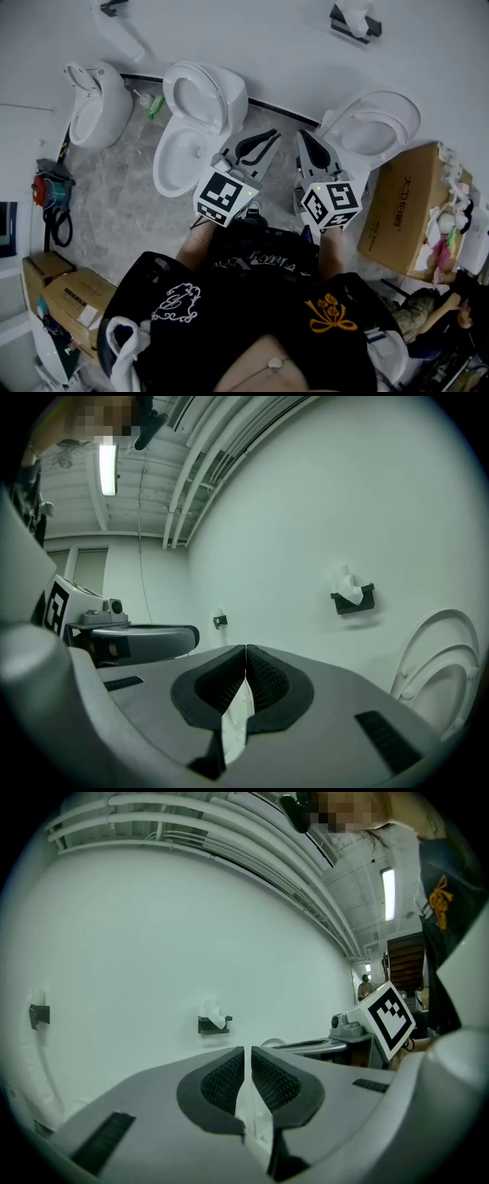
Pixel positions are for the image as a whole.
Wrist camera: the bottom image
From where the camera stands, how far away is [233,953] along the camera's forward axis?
0.781m

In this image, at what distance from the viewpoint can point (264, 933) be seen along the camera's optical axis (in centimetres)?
97.1

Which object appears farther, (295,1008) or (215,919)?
(295,1008)

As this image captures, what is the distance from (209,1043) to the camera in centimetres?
61.5

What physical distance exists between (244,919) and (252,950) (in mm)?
289

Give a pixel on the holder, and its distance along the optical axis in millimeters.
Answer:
[214,1022], 554 millimeters

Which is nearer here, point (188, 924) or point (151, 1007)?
point (151, 1007)

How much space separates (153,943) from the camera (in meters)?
0.513

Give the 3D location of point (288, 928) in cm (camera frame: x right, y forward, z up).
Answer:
(50.1, 120.8, 70.4)

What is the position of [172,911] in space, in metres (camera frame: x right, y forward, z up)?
(-0.458, 0.575, 0.487)

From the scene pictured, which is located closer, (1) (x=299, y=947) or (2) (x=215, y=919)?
(2) (x=215, y=919)

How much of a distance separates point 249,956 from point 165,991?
1.976 ft

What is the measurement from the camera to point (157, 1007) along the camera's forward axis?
1.637 feet

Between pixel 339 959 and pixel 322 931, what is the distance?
0.951 meters

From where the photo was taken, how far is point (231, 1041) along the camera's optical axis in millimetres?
688

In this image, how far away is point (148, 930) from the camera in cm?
49.7

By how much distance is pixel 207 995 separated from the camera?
2.130ft

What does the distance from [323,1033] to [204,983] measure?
1681 millimetres
